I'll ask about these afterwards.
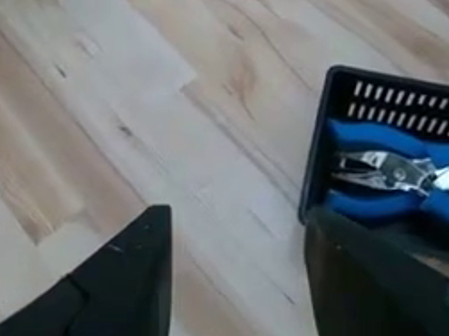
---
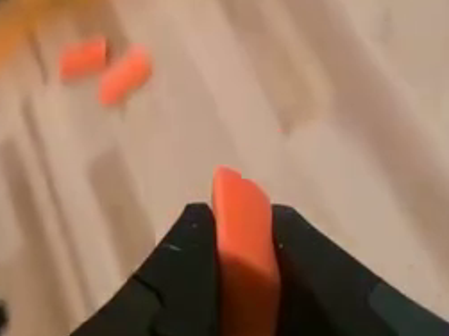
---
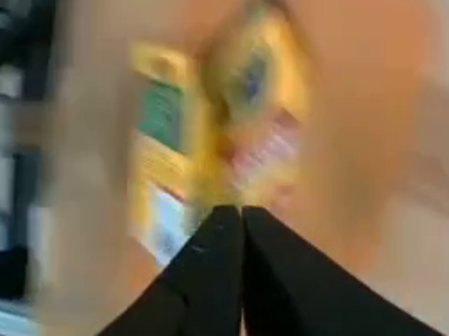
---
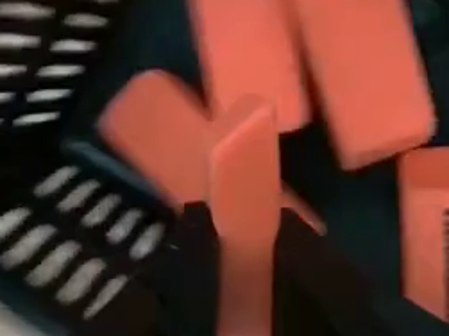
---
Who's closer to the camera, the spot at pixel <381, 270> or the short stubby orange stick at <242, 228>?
the short stubby orange stick at <242, 228>

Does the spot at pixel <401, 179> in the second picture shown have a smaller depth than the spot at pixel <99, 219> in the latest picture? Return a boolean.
false

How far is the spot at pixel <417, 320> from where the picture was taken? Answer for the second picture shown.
roughly 6.7 cm

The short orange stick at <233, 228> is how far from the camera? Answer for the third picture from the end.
roughly 9.4 cm

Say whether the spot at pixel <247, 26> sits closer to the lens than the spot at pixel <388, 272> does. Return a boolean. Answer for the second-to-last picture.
false

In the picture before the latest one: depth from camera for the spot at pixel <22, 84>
roughly 45.1 cm

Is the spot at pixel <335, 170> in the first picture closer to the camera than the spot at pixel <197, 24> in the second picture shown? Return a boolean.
true

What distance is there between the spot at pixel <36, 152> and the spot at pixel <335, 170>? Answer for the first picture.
roughly 22.0 cm

